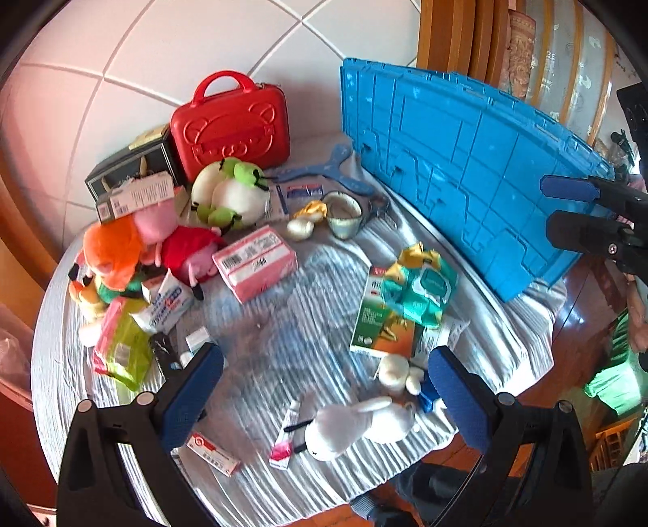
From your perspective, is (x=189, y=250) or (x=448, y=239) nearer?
(x=189, y=250)

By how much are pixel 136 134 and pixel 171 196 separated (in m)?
0.45

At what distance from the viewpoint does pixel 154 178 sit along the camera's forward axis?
32.6cm

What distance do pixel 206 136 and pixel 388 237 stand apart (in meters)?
0.48

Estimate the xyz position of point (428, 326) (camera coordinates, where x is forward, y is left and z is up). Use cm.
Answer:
(33.3, -15.1, -7.4)

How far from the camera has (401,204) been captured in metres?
0.52

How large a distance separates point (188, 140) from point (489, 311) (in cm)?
72.9

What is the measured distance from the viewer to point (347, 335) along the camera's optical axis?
14.07 inches

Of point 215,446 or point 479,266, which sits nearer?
point 215,446

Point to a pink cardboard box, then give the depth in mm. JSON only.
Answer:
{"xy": [255, 259], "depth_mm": 382}

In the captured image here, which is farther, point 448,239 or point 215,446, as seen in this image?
point 448,239

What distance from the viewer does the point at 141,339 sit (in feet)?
1.03

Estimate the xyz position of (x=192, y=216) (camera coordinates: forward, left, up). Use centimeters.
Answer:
(42.4, 25.2, 11.3)

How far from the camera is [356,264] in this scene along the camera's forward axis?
429 millimetres

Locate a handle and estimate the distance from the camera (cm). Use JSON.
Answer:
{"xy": [248, 82], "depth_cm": 45.1}

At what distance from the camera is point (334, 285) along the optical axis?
409mm

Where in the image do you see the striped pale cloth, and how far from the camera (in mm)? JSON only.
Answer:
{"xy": [283, 308], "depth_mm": 387}

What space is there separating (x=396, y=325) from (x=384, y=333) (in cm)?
2.3

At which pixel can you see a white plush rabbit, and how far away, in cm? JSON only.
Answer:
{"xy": [348, 425], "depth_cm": 23.8}

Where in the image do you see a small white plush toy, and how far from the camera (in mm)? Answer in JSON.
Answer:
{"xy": [394, 371], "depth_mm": 277}

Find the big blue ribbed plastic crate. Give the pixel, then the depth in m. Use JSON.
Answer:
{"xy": [465, 170], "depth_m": 0.296}

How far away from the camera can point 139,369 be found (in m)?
0.29

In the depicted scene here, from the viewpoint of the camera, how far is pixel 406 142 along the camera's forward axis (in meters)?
0.38
